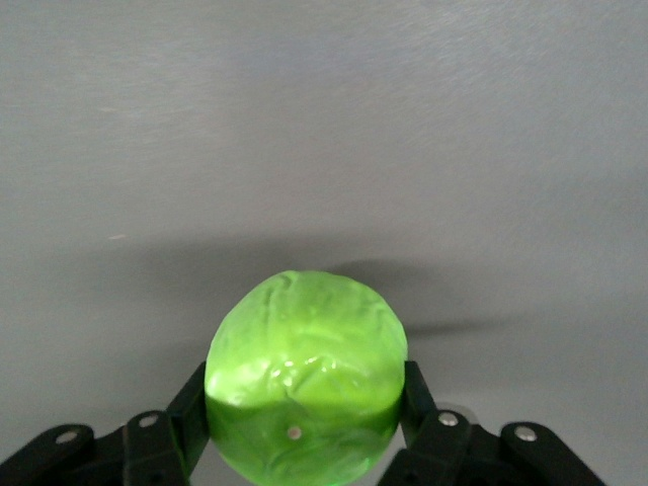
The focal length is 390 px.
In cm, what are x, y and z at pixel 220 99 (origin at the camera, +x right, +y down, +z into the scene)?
(-4.9, -6.7, 18.1)

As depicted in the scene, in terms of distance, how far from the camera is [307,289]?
13.4cm

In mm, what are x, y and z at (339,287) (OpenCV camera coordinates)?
(5, 15, 138)

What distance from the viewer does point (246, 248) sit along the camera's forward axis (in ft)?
0.642

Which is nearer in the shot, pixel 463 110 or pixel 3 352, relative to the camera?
pixel 463 110

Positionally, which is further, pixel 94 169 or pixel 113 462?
pixel 94 169

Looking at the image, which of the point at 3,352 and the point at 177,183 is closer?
the point at 177,183

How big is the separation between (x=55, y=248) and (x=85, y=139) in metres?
0.061

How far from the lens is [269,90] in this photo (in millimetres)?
178

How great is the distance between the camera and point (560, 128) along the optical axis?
0.566ft

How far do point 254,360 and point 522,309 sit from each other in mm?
140

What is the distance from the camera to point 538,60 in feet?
0.548

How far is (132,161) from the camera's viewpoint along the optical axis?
0.190 m

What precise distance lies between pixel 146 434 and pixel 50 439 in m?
0.024

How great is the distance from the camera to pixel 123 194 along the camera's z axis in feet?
0.637

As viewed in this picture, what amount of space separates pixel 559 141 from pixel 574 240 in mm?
47

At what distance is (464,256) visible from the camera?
18.9 centimetres

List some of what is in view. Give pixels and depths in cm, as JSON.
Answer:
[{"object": "apple", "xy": [304, 380], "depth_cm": 11.5}]
